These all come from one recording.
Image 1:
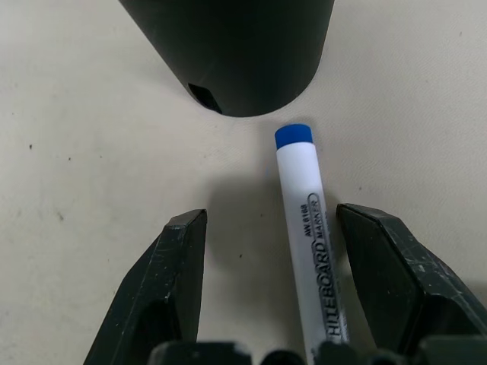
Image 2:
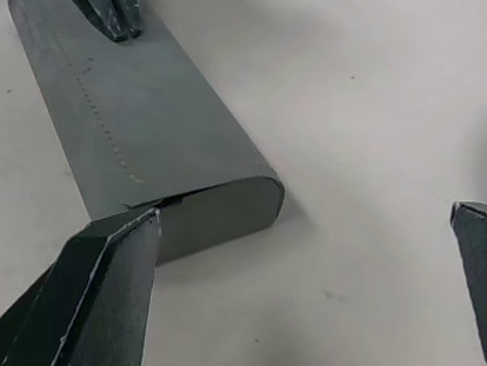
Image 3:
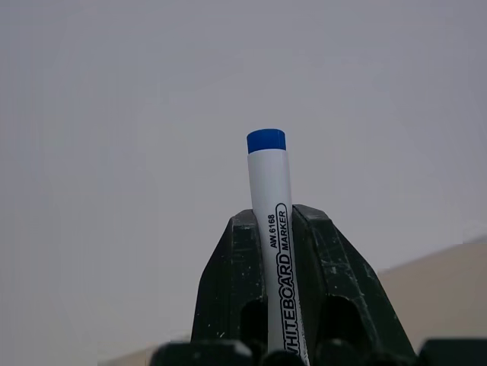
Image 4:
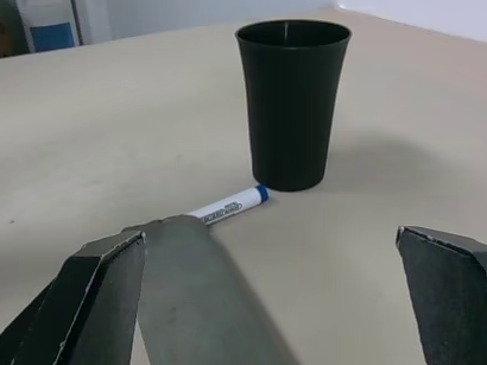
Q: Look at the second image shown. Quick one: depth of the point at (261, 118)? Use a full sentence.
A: The scene depth at the point at (261, 118) is 218 mm.
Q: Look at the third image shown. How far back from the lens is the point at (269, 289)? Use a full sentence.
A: Relative to the camera, the point at (269, 289) sits at a depth of 87 mm.
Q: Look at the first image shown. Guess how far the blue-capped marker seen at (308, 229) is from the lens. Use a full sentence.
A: The blue-capped marker seen at (308, 229) lies at roughly 97 mm from the camera.
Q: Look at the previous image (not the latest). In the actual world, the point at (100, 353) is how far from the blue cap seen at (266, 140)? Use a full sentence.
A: The straight-line distance between the point at (100, 353) and the blue cap seen at (266, 140) is 545 mm.
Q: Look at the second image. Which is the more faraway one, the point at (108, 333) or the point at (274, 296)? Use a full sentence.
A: Comparing how far the point at (108, 333) and the point at (274, 296) are from the camera, the farther is the point at (274, 296).
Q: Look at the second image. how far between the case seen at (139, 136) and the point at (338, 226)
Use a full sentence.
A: The direct distance between the case seen at (139, 136) and the point at (338, 226) works out to 72 mm.
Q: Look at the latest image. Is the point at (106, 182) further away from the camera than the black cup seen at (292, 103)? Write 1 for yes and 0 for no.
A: 1
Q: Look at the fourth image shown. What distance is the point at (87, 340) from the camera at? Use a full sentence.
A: In camera coordinates, the point at (87, 340) has a depth of 65 mm.
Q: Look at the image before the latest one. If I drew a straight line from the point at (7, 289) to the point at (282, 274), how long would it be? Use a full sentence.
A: The estimated distance from the point at (282, 274) to the point at (7, 289) is 550 mm.
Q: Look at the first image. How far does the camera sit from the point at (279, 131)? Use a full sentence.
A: Measured from the camera, the point at (279, 131) is 111 mm away.
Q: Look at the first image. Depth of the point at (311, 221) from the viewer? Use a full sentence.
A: Relative to the camera, the point at (311, 221) sits at a depth of 97 mm.
